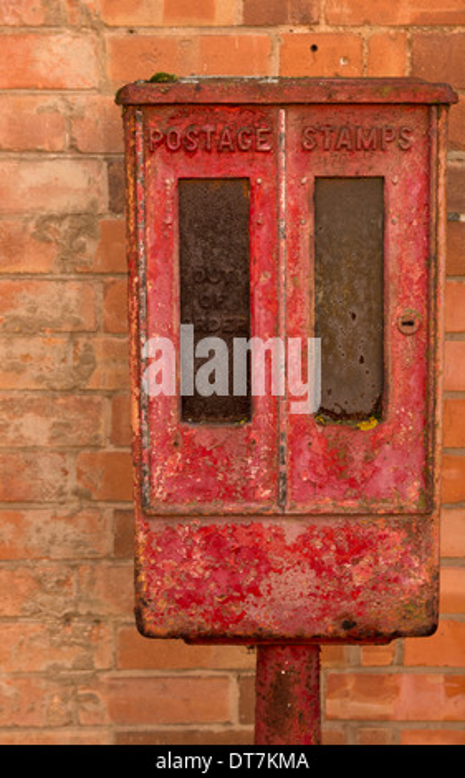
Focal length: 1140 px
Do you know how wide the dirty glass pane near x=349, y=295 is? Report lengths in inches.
2.8in.
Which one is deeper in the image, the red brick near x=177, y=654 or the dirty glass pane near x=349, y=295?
The red brick.
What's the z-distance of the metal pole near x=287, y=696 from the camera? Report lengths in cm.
128.1cm.
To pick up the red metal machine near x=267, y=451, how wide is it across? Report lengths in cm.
32.4cm.
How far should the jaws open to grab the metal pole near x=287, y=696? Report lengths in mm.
69mm.
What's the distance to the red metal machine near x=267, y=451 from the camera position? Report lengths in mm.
1198mm.
